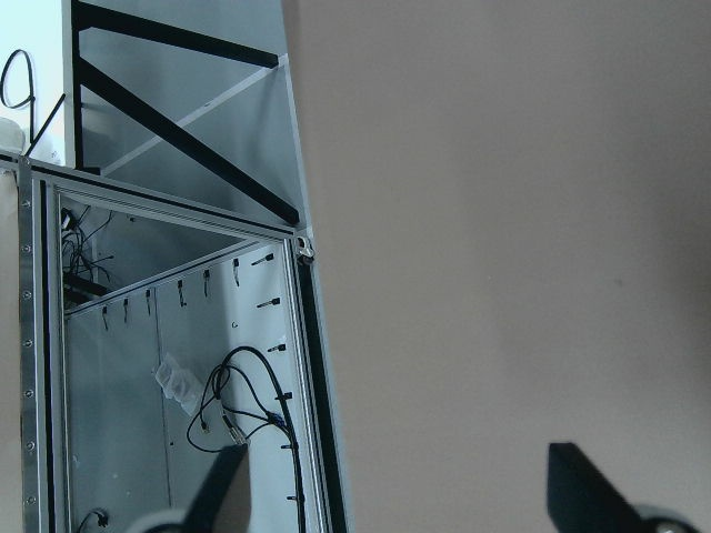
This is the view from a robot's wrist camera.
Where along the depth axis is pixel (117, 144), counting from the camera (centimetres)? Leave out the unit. 201.0
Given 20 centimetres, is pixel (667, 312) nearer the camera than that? No
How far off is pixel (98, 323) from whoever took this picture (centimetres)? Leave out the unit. 179.5
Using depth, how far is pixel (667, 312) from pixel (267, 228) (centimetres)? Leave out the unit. 110.0
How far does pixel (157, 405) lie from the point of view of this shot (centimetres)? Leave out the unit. 157.3
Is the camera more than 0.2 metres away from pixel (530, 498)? Yes
